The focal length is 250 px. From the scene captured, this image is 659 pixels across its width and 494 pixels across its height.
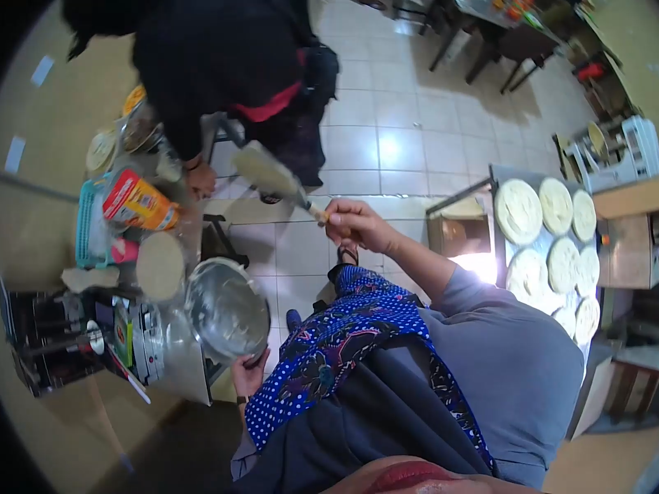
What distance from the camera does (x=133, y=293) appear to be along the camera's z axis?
61.1cm

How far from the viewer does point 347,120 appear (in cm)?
149.3

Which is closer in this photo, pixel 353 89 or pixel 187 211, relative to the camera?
pixel 187 211

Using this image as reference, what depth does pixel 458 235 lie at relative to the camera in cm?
129.4

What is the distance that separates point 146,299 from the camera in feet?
2.128

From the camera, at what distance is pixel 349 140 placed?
1.481 m

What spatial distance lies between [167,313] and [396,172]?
4.527ft

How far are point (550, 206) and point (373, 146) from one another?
1.100 metres

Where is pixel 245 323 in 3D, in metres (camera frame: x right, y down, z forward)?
(-0.227, 0.203, 0.628)

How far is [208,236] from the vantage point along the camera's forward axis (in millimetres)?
1426

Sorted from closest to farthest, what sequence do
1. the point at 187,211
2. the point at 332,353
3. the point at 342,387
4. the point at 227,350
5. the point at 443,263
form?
the point at 342,387 < the point at 332,353 < the point at 443,263 < the point at 227,350 < the point at 187,211

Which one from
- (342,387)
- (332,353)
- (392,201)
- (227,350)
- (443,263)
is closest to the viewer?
(342,387)

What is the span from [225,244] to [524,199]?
142.4 centimetres

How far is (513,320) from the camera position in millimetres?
179

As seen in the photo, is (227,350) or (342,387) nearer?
(342,387)

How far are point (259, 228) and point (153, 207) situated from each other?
90.9 cm

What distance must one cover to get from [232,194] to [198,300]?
977 mm

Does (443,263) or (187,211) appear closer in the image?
(443,263)

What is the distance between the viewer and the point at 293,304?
4.588 ft

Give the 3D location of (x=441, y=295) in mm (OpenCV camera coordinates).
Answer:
(186, 82, 390)

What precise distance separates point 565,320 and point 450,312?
715 mm

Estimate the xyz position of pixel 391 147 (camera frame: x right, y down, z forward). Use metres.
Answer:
(0.384, -0.632, 1.478)

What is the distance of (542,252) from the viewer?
0.616 m
